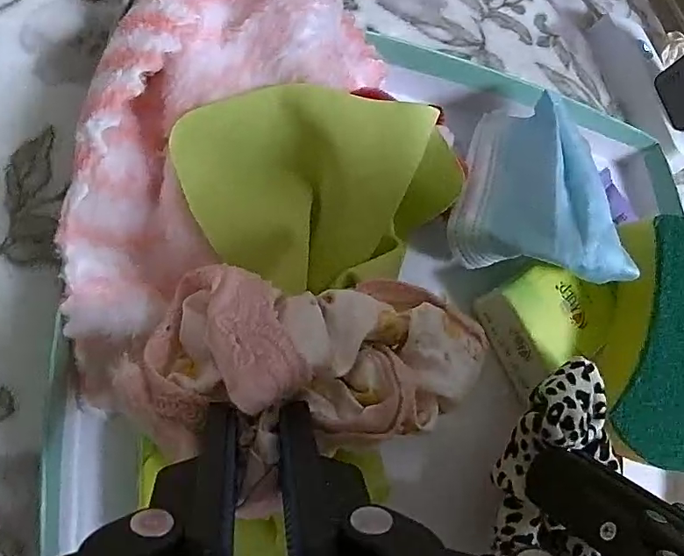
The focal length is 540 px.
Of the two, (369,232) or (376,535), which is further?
(369,232)

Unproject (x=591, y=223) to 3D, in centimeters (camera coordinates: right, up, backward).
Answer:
(9.0, 1.9, -17.7)

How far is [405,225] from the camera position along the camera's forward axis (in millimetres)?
190

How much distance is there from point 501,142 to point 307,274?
115 millimetres

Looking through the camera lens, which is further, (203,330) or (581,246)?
(581,246)

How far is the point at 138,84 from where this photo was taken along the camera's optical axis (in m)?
0.127

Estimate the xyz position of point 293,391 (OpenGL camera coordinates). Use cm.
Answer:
(-1.0, -2.4, -11.4)

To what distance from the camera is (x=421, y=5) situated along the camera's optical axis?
27.3 centimetres

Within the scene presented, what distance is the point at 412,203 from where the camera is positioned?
18.6 centimetres

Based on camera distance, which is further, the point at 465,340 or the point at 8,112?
the point at 8,112

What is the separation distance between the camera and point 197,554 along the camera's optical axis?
72 millimetres

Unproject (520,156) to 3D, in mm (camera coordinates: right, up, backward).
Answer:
(72, 47, -202)

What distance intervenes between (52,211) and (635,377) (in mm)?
215

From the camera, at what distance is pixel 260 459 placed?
108 millimetres

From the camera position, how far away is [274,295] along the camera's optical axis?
0.125 metres

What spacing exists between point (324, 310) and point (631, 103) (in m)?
0.313

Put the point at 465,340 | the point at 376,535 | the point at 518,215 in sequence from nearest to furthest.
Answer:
the point at 376,535 < the point at 465,340 < the point at 518,215

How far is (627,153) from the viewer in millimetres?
286

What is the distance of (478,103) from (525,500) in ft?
0.575

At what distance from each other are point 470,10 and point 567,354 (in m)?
0.211

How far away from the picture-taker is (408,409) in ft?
0.407

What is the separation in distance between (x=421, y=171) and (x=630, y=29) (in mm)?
277

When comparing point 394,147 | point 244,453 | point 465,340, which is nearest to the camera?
point 244,453
